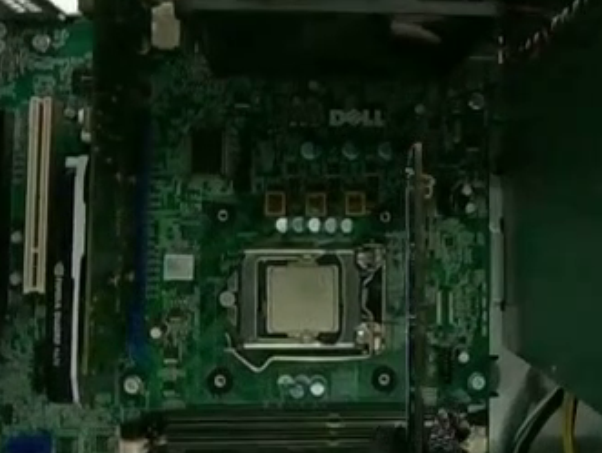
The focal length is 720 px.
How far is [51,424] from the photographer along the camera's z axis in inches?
13.40

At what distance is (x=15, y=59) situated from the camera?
0.340 m

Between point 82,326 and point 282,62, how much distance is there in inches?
4.87

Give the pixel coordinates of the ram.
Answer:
(413, 277)

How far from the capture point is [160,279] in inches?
13.38

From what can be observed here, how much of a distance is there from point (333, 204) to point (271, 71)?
0.068 metres

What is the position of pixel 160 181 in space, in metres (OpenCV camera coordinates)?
(-0.064, -0.021, 0.339)

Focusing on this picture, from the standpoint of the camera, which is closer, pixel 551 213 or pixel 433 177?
pixel 551 213

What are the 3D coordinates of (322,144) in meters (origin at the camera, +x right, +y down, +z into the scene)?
(0.011, -0.039, 0.338)

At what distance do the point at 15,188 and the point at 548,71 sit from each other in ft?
0.777

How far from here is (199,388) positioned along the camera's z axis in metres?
0.340

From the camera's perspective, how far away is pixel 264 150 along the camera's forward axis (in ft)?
1.110

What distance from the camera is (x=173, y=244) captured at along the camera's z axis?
13.37 inches

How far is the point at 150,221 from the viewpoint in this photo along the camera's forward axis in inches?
13.39

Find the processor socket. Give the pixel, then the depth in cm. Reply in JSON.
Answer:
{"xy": [304, 299], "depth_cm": 33.3}

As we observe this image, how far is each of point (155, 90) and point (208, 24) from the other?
5.19 inches

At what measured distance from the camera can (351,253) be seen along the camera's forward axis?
0.333m

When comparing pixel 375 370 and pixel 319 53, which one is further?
pixel 375 370

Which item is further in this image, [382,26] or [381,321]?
[381,321]
